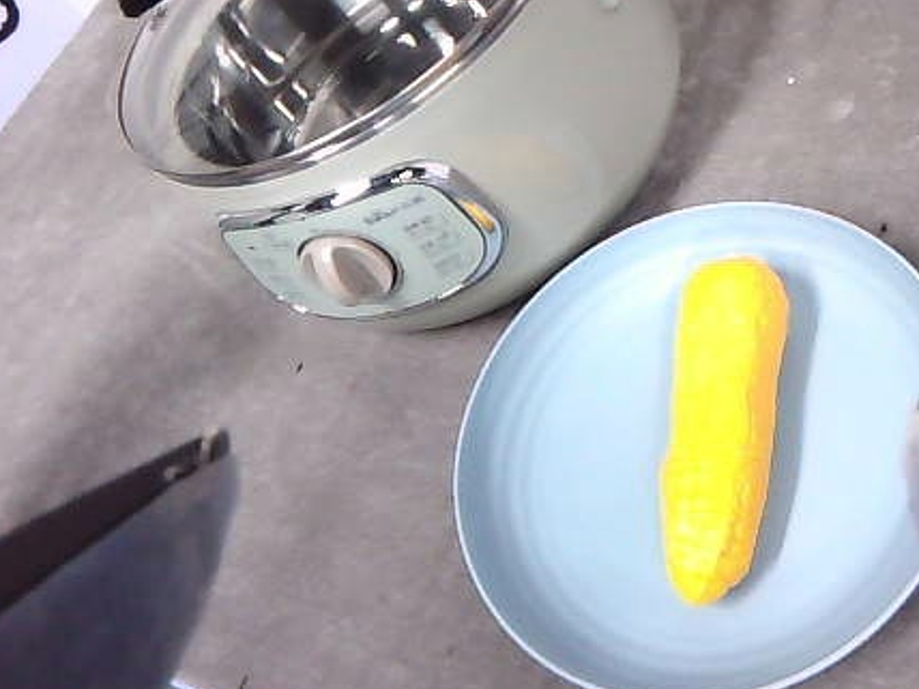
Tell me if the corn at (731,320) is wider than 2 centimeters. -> yes
